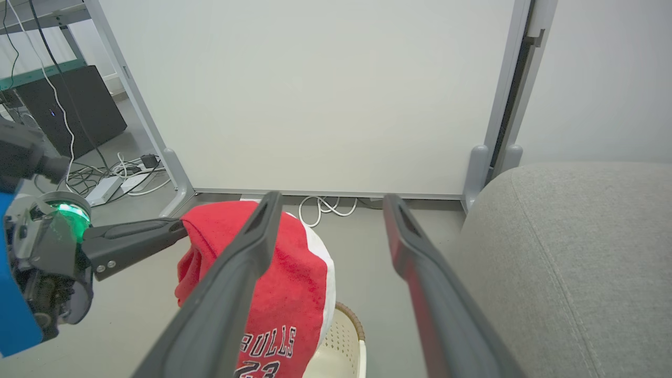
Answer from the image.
By my estimate, the surface at (328, 356) is 19.5 inches from the camera.
By my estimate, the surface at (565, 317) is 8.5 inches from the camera.
By my estimate, the surface at (518, 312) is 10.3 inches from the camera.
